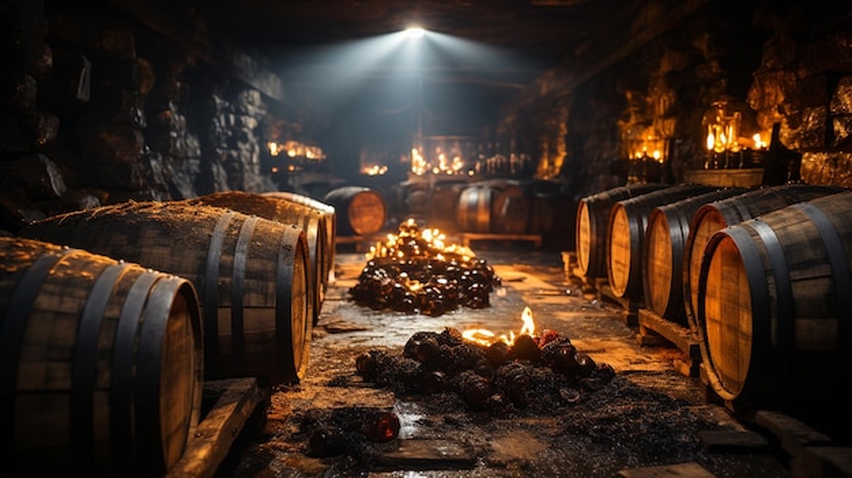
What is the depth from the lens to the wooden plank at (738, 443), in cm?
276.6
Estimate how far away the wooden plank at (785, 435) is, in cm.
254.5
